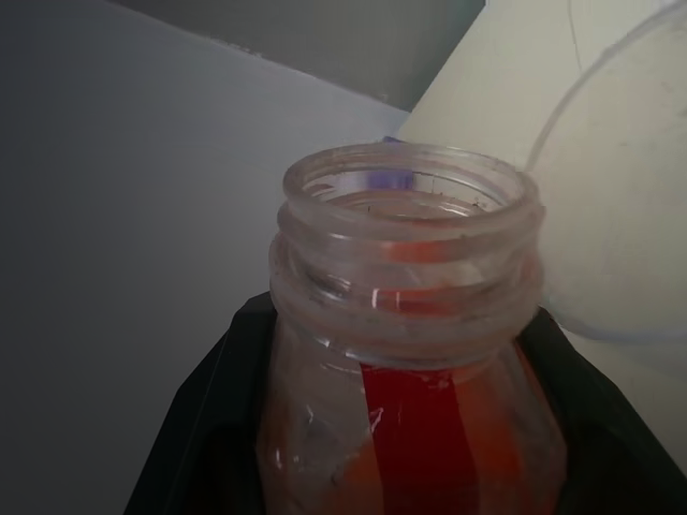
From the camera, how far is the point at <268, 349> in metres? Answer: 0.068 m
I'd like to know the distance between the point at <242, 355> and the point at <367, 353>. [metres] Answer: 0.020 m
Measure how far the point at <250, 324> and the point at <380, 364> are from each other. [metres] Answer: 0.023 m
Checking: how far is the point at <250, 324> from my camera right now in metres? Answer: 0.071 m
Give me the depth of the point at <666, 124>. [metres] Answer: 0.241 m
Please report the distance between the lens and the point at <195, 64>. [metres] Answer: 0.663 m
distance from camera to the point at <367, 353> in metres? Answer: 0.063 m
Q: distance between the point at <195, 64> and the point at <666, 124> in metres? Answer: 0.638 m
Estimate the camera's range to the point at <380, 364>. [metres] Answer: 0.063 m
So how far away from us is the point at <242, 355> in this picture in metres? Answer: 0.066 m
